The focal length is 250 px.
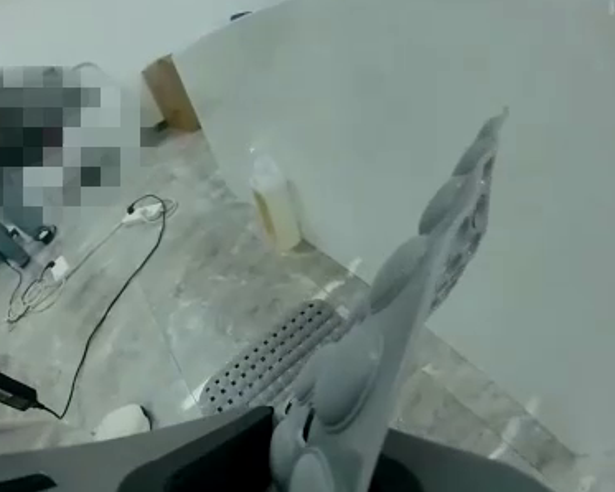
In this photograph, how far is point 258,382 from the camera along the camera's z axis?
18.63 inches

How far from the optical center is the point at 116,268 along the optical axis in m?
0.847

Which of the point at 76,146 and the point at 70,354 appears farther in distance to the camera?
the point at 76,146

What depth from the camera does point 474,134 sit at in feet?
0.802

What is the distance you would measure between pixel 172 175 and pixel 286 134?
1163 millimetres

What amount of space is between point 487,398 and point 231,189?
3.545 feet

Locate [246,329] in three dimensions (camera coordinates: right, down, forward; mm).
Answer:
(-149, 204, 576)

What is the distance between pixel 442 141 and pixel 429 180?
0.059 meters

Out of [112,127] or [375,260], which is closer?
[375,260]

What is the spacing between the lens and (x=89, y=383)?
1.638 feet

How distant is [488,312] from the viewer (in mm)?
350

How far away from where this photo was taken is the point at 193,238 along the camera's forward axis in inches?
34.69

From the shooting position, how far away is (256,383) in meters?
0.471

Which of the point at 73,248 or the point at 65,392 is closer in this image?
the point at 65,392

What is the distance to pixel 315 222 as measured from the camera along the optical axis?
2.108 feet

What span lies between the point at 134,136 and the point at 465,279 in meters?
2.425

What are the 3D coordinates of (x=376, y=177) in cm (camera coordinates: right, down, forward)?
(11.1, -11.0, 39.9)

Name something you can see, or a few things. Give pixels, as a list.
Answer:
- mat (386, 322)
